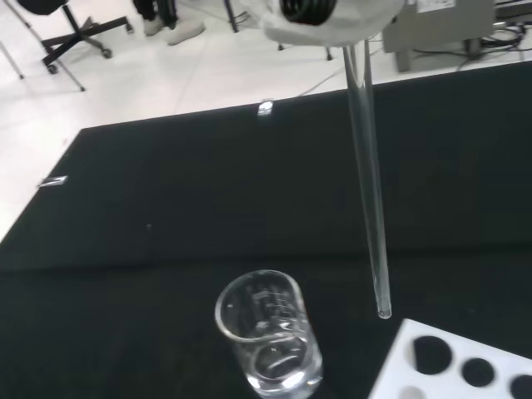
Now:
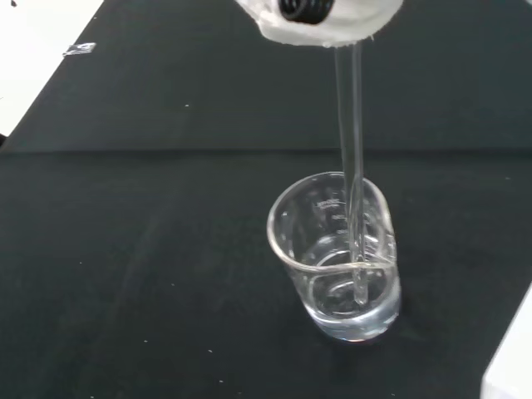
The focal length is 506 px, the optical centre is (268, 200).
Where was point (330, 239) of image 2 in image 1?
[266, 324]
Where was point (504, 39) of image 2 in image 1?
[390, 167]
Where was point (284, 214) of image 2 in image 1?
[230, 305]
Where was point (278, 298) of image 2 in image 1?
[228, 377]
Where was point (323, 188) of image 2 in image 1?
[257, 283]
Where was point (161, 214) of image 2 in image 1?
[128, 317]
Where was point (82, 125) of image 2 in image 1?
[56, 246]
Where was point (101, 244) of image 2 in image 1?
[76, 347]
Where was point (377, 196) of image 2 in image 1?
[293, 287]
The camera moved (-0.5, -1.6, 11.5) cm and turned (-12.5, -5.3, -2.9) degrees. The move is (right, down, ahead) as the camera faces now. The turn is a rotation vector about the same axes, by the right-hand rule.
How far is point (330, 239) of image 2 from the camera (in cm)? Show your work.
Match in image 1: (266, 324)
Lens distortion: small
Corrected for the turn = (266, 324) rotated by (12.5, 5.3, 2.9) degrees = (309, 212)
Disparity in y = 212 - 239 = -27 px
Pixels from centre = 212 - 200 = 12 px
Depth = (focal length * move down - pixels from centre * move ahead) / disparity = (506 * (-1.6) - 12 * 11.5) / (-27) = (-809.6 - 138) / (-27) = -947.6 / (-27) = 35.1 cm
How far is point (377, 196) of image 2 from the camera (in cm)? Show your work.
Match in image 1: (293, 287)
Lens distortion: small
Corrected for the turn = (293, 287) rotated by (12.5, 5.3, 2.9) degrees = (338, 178)
Disparity in x = 338 - 377 = -39 px
Pixels from centre = 338 - 268 = 70 px
Depth = (focal length * move right - pixels from centre * move ahead) / disparity = (506 * (-0.5) - 70 * 11.5) / (-39) = (-253 - 805) / (-39) = -1058 / (-39) = 27.1 cm
